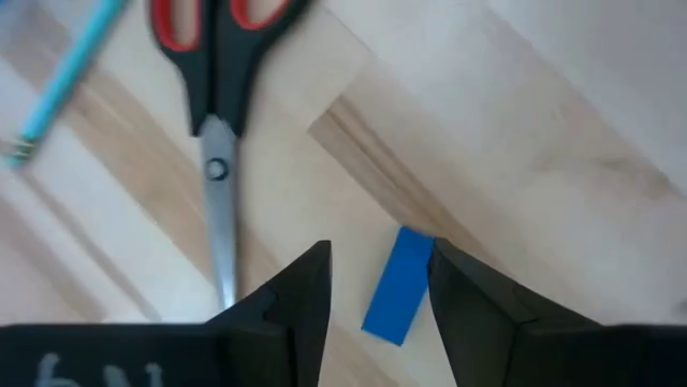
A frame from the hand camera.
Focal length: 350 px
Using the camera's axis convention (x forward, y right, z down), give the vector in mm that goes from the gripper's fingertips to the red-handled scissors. [42, -68, -75]
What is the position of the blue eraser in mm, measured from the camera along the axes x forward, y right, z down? [151, 22, 39]
